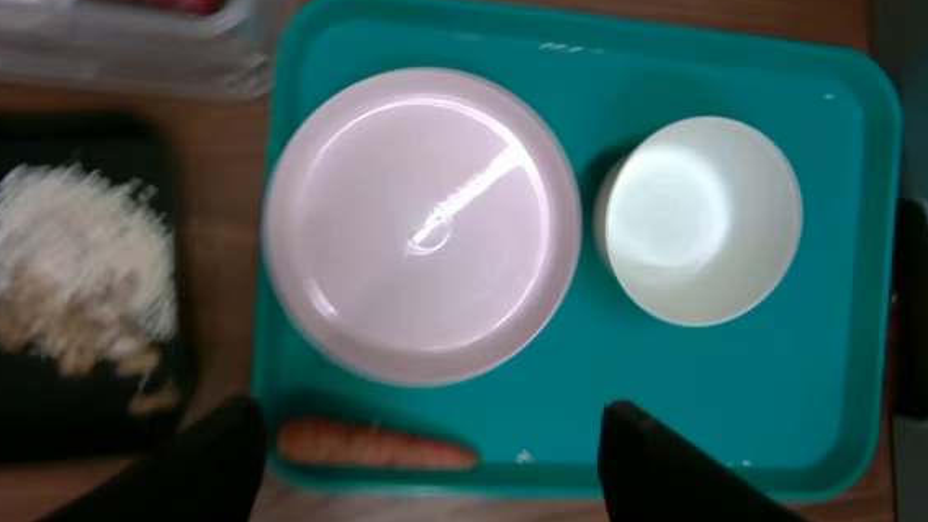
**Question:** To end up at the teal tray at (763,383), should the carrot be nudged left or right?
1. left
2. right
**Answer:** 2

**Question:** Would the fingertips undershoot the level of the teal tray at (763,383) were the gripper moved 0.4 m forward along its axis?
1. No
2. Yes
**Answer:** 1

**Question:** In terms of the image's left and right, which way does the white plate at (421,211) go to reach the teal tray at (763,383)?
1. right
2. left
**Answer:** 1

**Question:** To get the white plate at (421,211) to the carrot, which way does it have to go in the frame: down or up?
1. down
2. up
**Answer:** 1

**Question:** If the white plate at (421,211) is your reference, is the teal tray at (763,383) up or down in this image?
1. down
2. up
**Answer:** 1

